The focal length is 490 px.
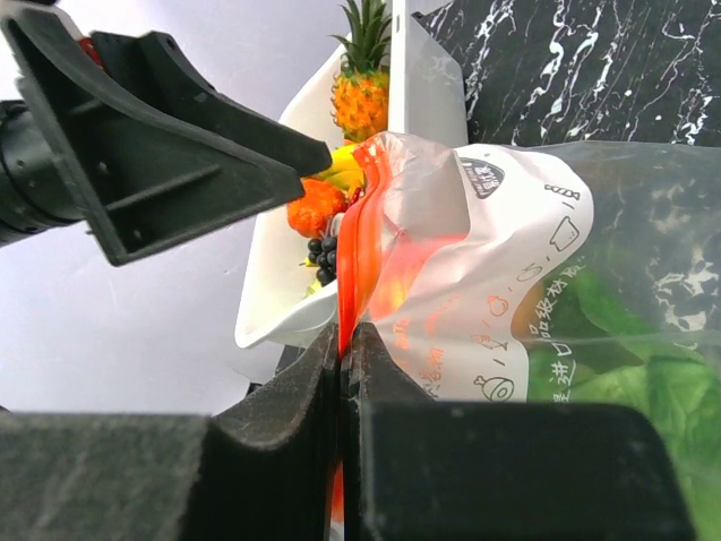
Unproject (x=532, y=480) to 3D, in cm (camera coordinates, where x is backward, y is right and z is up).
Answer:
(-3.0, 1.1, -1.3)

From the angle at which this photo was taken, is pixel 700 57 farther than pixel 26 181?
Yes

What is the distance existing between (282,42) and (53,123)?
71.0 cm

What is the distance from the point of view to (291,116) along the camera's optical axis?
0.783m

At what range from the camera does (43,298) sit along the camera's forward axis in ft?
2.311

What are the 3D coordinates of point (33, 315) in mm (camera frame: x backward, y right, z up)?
(-701, -464, -64)

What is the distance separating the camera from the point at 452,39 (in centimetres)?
74.7

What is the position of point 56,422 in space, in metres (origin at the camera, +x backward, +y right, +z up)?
(-0.034, -0.021, -0.011)

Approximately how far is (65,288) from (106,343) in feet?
0.335

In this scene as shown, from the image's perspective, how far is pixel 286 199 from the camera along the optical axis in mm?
210

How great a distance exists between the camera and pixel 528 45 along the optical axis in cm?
58.9

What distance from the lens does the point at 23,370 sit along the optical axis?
0.702 metres

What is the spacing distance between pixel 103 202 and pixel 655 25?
0.491 metres

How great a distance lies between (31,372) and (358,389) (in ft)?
2.564

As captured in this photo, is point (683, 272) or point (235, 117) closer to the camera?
point (235, 117)

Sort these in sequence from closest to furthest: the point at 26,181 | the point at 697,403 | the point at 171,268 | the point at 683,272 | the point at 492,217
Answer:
the point at 492,217 → the point at 26,181 → the point at 697,403 → the point at 683,272 → the point at 171,268

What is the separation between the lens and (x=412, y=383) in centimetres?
9.6

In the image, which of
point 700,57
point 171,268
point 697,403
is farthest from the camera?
point 171,268

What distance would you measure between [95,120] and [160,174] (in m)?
0.032

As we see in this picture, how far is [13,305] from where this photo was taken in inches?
27.07

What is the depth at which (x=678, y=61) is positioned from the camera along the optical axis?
41.0cm

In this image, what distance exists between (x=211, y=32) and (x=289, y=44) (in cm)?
12.8

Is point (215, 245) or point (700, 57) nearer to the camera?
point (700, 57)
